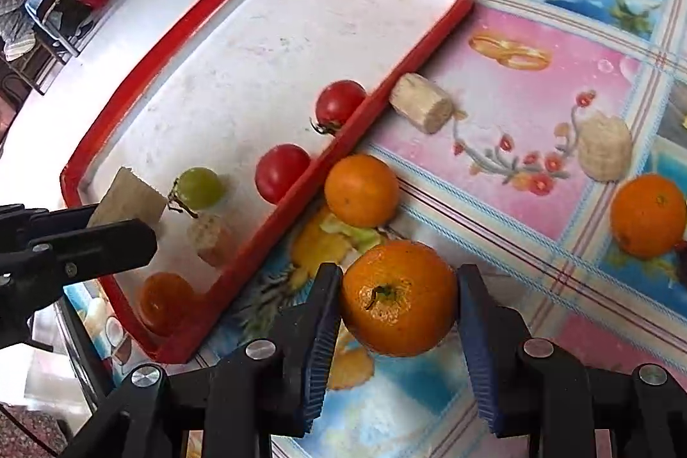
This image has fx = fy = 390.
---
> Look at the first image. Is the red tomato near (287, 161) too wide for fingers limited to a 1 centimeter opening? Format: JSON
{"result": true}
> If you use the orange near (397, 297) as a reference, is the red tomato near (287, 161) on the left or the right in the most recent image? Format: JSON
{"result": "left"}
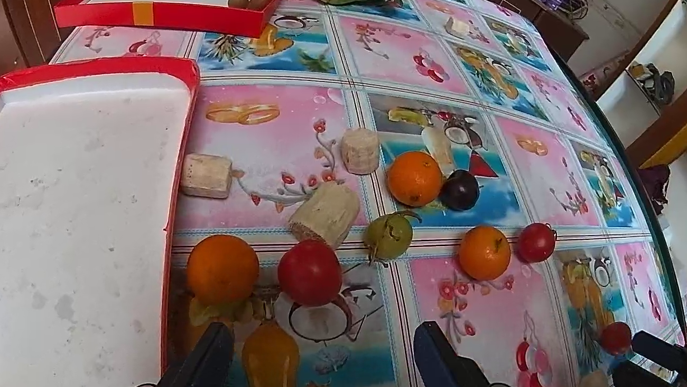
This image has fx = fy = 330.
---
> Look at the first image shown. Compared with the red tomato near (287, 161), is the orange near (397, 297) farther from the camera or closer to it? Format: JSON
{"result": "closer"}
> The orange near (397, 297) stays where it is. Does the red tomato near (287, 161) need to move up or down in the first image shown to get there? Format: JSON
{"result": "down"}
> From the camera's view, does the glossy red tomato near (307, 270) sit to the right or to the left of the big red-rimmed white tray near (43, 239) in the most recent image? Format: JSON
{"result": "right"}
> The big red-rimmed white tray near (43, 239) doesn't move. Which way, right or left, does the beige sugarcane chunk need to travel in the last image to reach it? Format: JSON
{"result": "left"}
